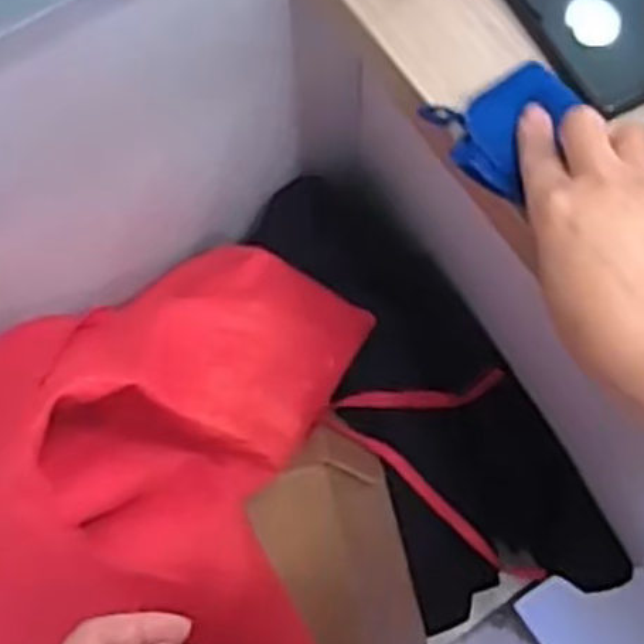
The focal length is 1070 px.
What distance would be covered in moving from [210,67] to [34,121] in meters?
0.113

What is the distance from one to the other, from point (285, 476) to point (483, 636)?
64.8 centimetres

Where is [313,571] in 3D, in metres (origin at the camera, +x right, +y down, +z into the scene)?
(-0.005, 0.162, 0.707)

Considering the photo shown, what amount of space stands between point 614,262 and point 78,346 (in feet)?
1.114

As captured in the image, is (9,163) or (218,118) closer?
(9,163)

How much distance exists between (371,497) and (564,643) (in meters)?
0.581

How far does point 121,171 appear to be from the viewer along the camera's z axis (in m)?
0.672

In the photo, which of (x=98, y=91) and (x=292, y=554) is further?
(x=292, y=554)

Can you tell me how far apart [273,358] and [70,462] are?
0.461ft

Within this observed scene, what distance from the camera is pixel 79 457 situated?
25.37 inches

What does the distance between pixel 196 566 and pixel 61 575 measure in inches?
3.24

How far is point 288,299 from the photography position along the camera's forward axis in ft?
2.304

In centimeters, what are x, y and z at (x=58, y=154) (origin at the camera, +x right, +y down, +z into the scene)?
(-15.0, -9.5, 61.3)

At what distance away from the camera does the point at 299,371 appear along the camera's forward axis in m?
0.693

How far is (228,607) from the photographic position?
0.676 metres

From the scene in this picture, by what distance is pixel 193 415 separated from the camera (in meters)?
0.640

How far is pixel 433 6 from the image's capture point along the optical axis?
54.8cm

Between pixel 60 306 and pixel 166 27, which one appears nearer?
pixel 166 27

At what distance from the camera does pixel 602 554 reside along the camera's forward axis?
0.811 metres

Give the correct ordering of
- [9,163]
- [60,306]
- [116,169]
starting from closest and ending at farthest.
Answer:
1. [9,163]
2. [116,169]
3. [60,306]

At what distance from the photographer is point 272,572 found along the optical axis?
0.694 meters

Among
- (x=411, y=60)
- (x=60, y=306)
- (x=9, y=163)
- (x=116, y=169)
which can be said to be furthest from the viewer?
(x=60, y=306)

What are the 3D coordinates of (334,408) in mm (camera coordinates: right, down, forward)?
(9, 61, 758)
